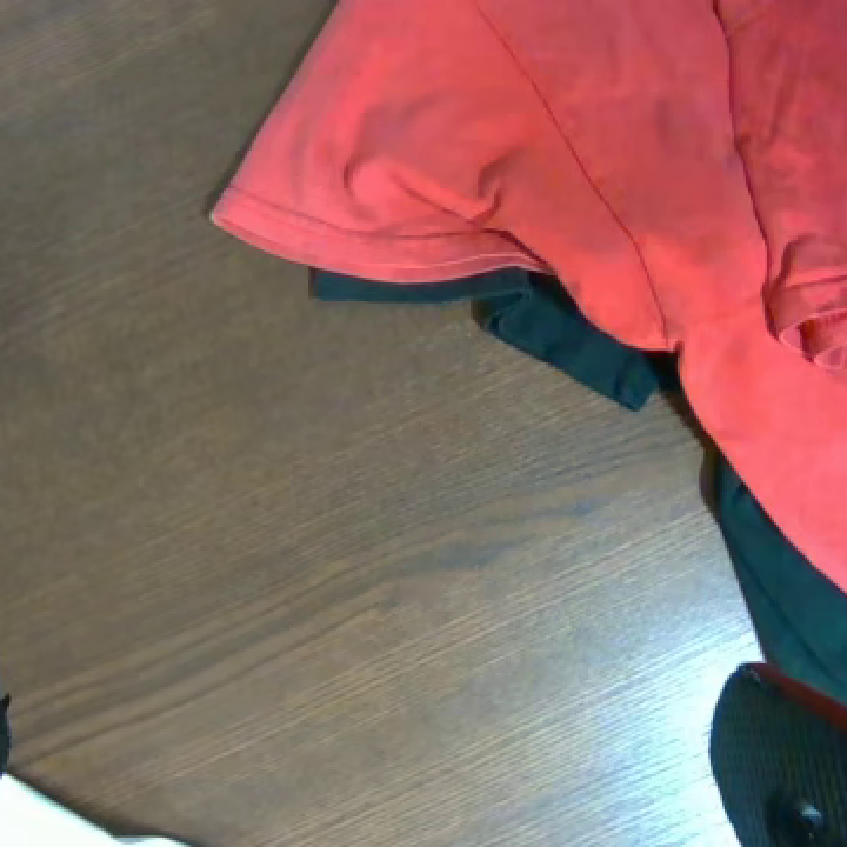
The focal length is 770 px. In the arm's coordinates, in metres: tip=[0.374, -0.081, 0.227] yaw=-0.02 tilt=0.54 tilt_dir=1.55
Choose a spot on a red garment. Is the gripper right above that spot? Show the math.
Red garment: pixel (742, 212)
Going straight down, the gripper lands at: (359, 566)
Gap right in the image ≈ 0.163 m
Gap up in the image ≈ 0.152 m
Image right, in the arm's axes = (cos(yaw), sin(yaw)) = (cos(-0.02), sin(-0.02)) = (1.000, -0.020)
Image up, in the arm's axes = (-sin(yaw), cos(yaw)) = (0.020, 1.000)
Move = gap right * image right + gap up * image up = 0.163 * (1.000, -0.020) + 0.152 * (0.020, 1.000) = (0.166, 0.149) m
Target = tip + move = (0.374, -0.081) + (0.166, 0.149) = (0.540, 0.068) m
Length of the move = sqrt(0.166^2 + 0.149^2) = 0.223 m
Lined up (within 0.02 m)? 0.223 >= 0.02, so no
